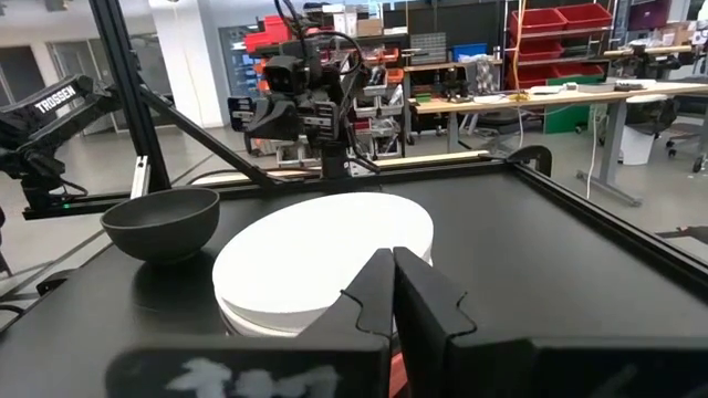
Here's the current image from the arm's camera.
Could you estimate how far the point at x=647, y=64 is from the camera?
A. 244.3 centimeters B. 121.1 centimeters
A. 244.3 centimeters
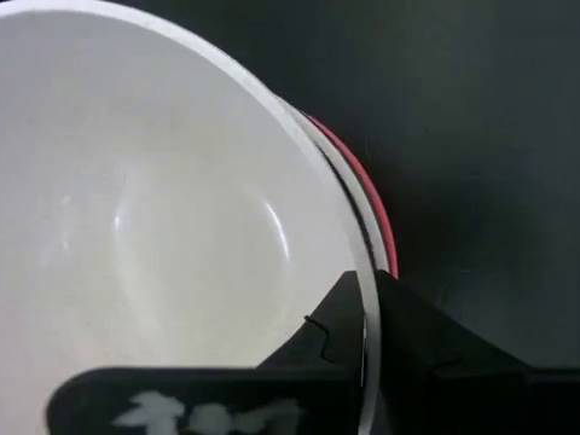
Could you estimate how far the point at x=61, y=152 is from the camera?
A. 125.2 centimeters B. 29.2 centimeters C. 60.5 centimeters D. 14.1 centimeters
D. 14.1 centimeters
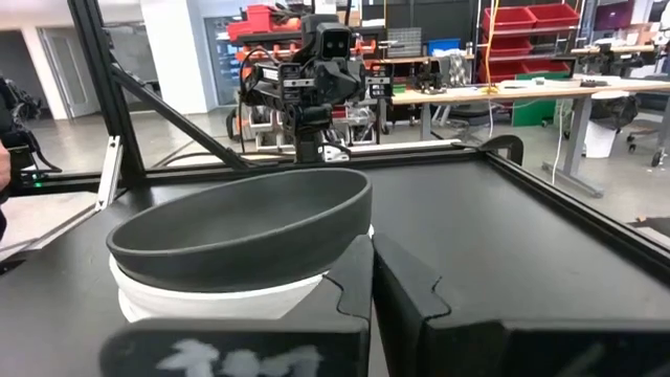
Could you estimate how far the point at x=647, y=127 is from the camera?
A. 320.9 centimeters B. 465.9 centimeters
A. 320.9 centimeters
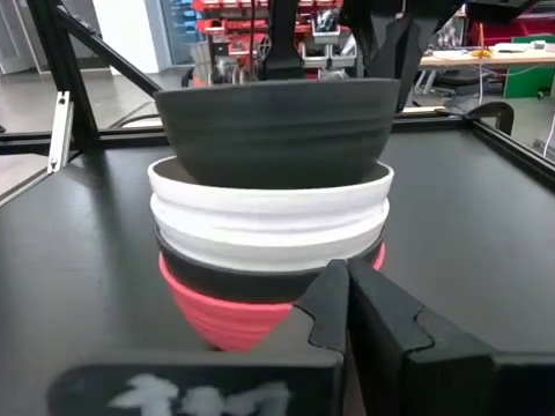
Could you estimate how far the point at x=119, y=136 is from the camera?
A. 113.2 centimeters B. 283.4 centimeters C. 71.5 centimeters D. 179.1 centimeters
C. 71.5 centimeters
